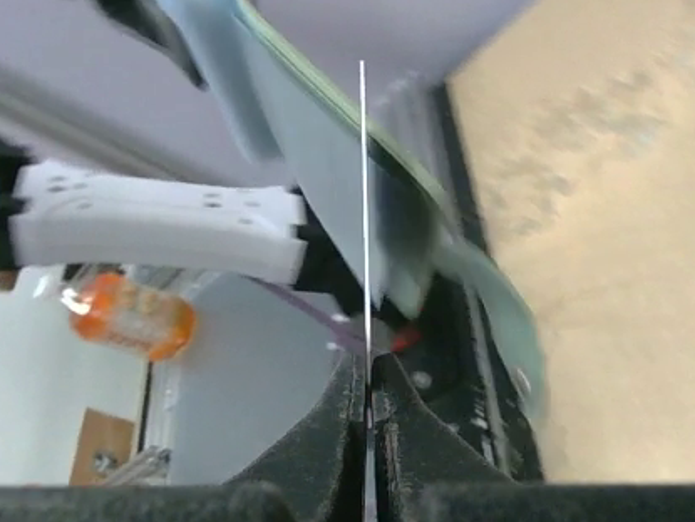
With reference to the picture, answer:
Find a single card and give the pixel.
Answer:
[364, 218]

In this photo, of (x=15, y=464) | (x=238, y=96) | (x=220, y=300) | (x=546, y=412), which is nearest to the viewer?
(x=238, y=96)

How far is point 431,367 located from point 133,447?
2.68 meters

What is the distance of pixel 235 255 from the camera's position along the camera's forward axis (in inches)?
19.34

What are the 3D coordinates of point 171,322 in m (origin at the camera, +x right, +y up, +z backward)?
(-0.248, -0.087, -0.938)

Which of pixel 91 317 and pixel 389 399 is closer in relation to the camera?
pixel 389 399

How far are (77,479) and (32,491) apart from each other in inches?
118.67

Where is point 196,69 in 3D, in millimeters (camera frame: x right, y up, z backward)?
(-51, 64, -227)

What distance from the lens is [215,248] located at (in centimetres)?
48.6

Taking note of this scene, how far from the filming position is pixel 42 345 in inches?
113.12

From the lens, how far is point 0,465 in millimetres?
2554

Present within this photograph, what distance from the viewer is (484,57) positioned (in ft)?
2.23

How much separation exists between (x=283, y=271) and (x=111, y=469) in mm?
2654

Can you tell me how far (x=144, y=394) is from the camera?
3.08 metres

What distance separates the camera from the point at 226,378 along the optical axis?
2.740 ft

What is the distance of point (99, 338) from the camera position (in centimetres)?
89.9

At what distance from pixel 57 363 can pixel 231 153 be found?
94.57 inches

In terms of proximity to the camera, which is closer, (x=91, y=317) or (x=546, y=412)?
(x=546, y=412)
